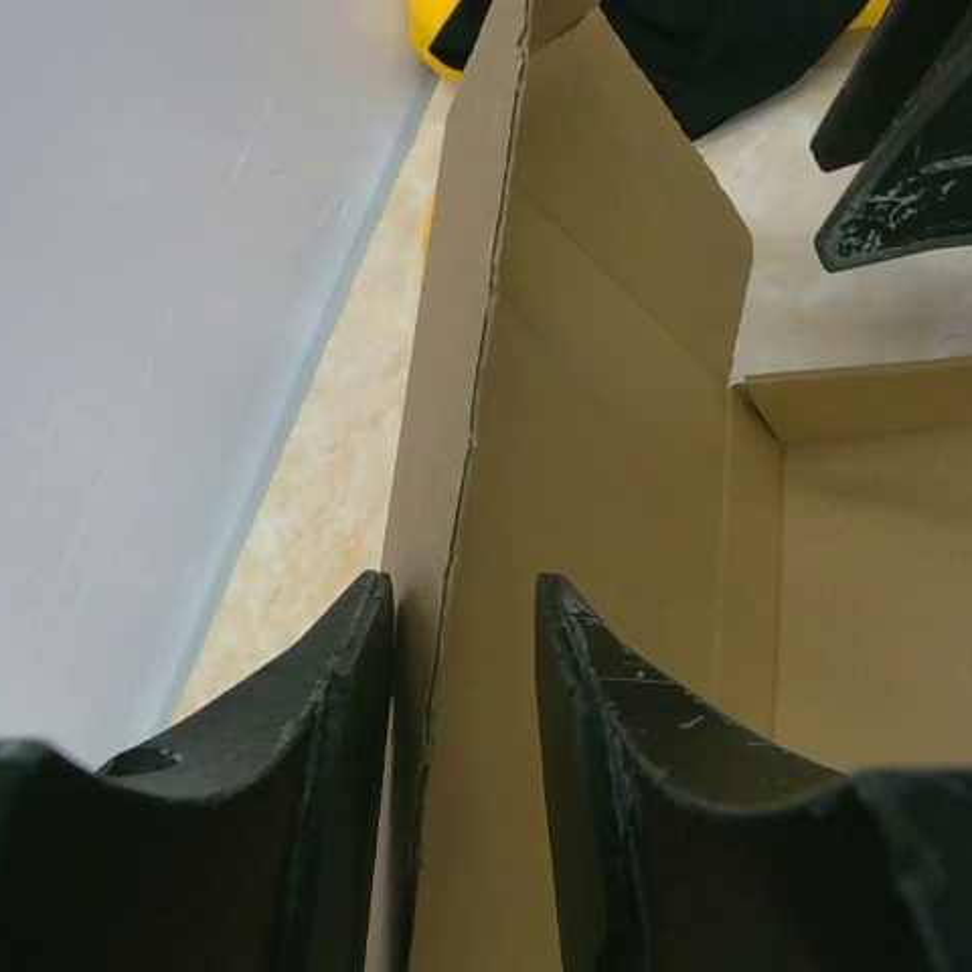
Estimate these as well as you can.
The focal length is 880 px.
> how far do the fingers have to go forward to get to the box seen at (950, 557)
0.113 metres
> sideways move needed to align with the box?
right: 0.187 metres
